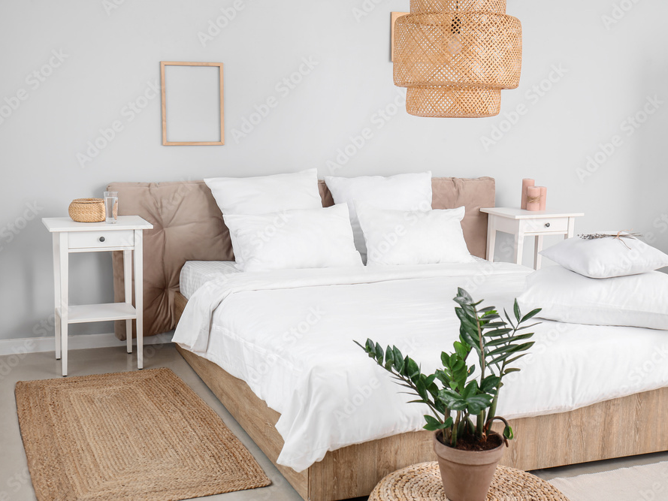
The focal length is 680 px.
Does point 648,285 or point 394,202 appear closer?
point 648,285

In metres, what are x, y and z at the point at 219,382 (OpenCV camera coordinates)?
(-0.49, 0.57, 2.92)

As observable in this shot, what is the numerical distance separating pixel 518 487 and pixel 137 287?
2.09 meters

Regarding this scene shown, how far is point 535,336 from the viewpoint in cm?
230

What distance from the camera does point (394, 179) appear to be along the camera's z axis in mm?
3921

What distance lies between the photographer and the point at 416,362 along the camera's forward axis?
2.08 metres

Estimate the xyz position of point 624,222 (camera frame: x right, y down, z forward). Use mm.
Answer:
(2019, -194, 4815)

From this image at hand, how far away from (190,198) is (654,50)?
10.8 ft

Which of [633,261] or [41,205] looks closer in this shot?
[633,261]

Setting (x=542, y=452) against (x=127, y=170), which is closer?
(x=542, y=452)

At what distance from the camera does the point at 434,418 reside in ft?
5.68

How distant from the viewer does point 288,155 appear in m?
4.00

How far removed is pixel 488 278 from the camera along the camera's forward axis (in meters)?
3.23

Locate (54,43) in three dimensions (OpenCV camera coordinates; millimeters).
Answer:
(-1439, -1068, 3488)

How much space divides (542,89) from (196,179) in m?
2.31

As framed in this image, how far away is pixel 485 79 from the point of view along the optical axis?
235cm

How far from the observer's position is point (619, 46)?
4.60 meters

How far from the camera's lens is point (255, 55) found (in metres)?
3.85

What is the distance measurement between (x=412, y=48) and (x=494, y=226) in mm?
2048

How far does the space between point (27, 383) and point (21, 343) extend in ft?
1.73

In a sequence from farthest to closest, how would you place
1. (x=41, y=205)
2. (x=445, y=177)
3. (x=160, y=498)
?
1. (x=445, y=177)
2. (x=41, y=205)
3. (x=160, y=498)

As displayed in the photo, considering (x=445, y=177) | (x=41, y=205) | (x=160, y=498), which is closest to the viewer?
(x=160, y=498)

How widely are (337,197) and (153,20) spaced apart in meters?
1.37
